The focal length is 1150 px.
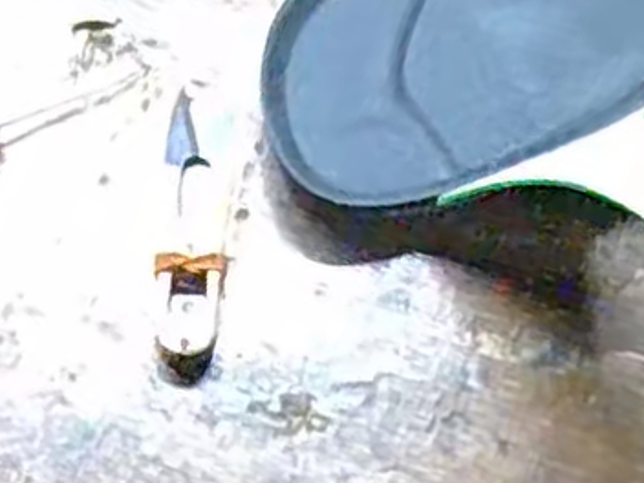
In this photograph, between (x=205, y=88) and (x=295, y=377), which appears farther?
(x=205, y=88)

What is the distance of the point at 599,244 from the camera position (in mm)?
391

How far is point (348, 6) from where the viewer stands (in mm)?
405

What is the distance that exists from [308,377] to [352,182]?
0.066 metres

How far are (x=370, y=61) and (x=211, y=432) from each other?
13.9cm

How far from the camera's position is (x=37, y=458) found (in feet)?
1.116

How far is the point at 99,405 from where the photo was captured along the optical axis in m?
0.349

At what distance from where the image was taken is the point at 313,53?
394mm

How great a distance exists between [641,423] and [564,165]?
85 millimetres

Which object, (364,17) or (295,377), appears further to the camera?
(364,17)

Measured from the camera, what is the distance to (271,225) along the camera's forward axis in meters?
0.384

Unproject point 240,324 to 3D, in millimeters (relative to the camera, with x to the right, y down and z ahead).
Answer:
(-26, 27, 365)

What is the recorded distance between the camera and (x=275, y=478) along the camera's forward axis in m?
0.346

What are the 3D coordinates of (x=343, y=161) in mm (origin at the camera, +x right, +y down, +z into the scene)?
(6, -26, 381)

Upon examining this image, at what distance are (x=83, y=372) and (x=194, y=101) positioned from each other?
0.106 meters

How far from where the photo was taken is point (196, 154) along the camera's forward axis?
15.25 inches

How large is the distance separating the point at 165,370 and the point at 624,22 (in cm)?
19.9

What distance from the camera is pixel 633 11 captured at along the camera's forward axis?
0.412 m

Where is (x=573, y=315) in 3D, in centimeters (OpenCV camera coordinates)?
(7.9, 2.4, 38.0)

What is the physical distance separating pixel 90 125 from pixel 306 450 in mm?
136
